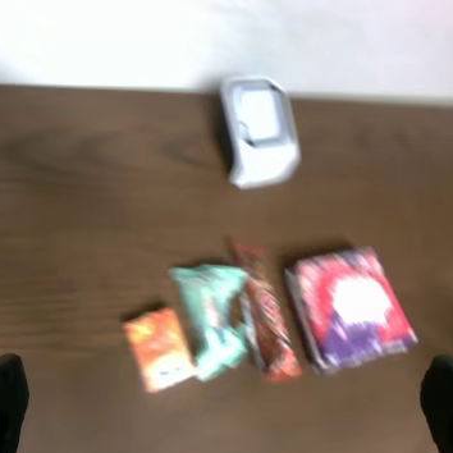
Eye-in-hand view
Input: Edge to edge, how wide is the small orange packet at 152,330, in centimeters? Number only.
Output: 5.1
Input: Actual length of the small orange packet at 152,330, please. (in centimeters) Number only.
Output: 7.6
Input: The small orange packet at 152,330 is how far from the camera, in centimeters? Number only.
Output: 43.4
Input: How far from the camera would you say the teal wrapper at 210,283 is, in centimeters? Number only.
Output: 46.3
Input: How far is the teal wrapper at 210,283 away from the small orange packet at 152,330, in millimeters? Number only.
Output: 80
